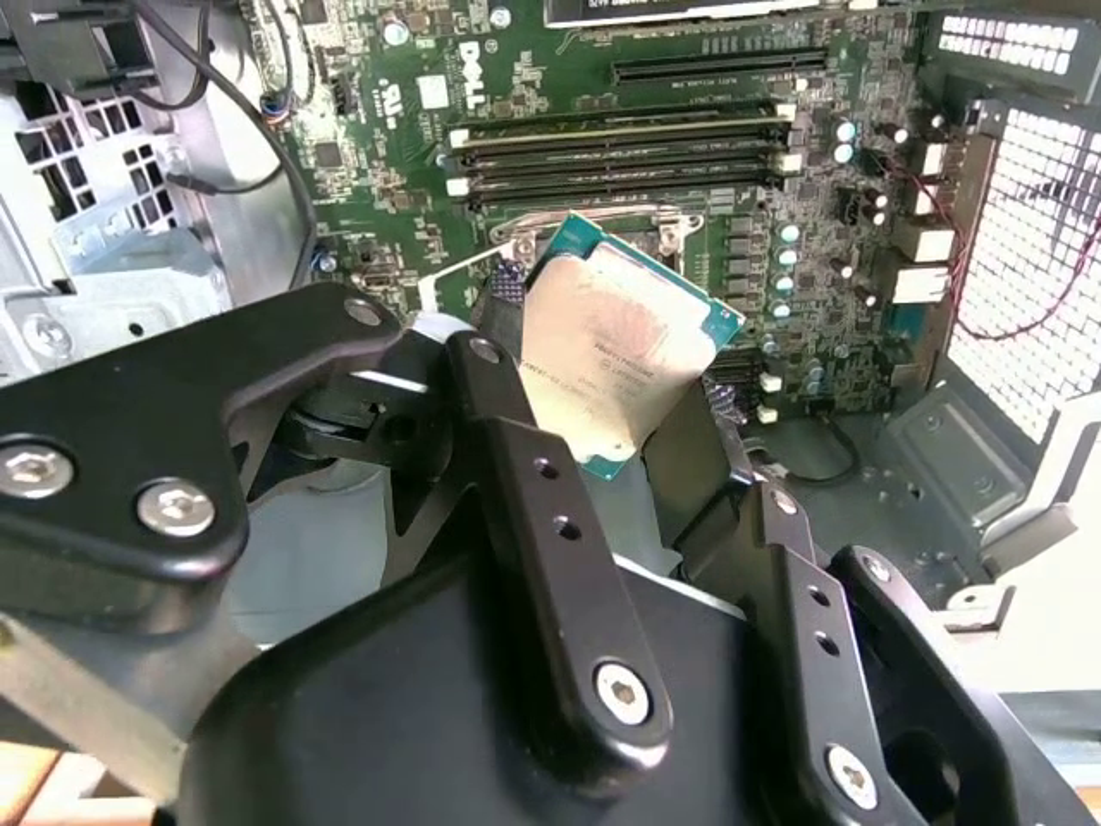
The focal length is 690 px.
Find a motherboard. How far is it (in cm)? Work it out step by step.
Pixel: (735, 147)
Edge pixels: (317, 208), (912, 214)
Apparent size = sqrt((912 - 317)^2 + (214 - 208)^2) = 595 px
True size: about 28.2 cm
Depth = focal length * true size / apparent size = 690 * 28.2 / 595 = 32.7 cm
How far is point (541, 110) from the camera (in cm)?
30.2
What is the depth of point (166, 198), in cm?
32.7
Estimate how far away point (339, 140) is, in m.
0.310
